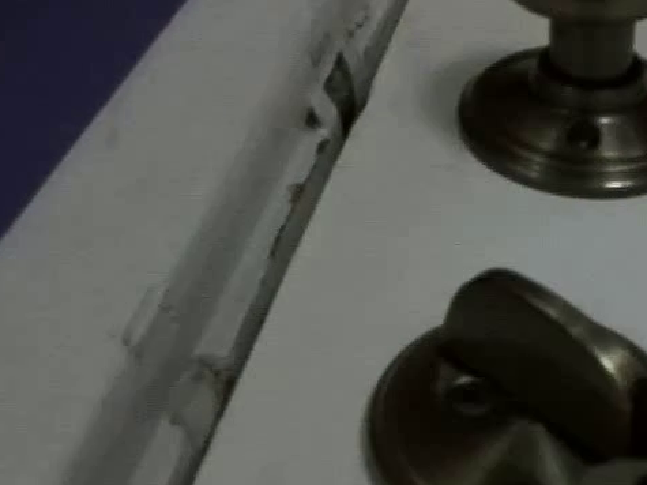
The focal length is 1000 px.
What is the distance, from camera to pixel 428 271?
0.749 ft

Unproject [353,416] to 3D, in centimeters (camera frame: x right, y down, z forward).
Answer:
(0.6, 3.4, 19.6)

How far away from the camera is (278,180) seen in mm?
252

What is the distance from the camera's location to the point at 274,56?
269 mm

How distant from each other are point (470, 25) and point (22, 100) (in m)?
0.134

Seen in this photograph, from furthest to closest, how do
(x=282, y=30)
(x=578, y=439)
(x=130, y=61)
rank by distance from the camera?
(x=130, y=61) > (x=282, y=30) > (x=578, y=439)

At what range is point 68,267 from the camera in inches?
8.18

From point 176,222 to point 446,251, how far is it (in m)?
0.061

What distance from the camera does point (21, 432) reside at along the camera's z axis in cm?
17.5

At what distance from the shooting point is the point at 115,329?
0.634ft

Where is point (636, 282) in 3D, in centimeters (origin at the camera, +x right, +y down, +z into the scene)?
(7.2, 0.9, 22.2)

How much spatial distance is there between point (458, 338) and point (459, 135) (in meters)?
0.093

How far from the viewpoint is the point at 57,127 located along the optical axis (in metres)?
0.296

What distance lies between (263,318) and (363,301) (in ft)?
0.074

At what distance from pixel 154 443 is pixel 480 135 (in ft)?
0.394

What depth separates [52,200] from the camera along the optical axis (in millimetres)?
226

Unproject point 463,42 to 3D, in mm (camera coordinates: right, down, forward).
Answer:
(43, -61, 308)

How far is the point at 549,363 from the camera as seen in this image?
0.568 feet

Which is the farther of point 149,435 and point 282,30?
point 282,30

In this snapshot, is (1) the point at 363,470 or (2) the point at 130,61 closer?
(1) the point at 363,470

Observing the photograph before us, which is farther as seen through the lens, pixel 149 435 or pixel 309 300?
pixel 309 300

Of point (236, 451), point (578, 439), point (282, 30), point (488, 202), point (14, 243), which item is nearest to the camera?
point (578, 439)

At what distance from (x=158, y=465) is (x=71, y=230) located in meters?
0.055
